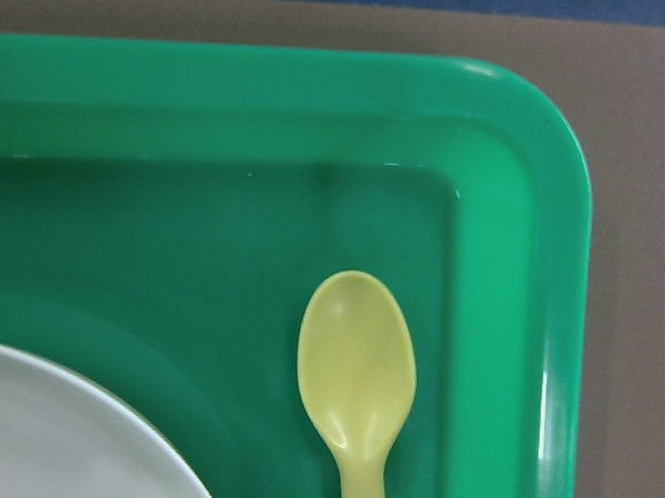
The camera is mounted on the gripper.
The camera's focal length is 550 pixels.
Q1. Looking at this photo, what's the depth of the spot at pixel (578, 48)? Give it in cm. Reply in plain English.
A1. From where the picture was taken, the spot at pixel (578, 48) is about 16.9 cm away.

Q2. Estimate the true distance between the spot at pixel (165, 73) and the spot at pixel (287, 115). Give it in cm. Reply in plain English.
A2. The estimated distance from the spot at pixel (287, 115) to the spot at pixel (165, 73) is 3.3 cm.

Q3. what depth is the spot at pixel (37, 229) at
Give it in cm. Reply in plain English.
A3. The spot at pixel (37, 229) appears at a camera distance of 15.7 cm.

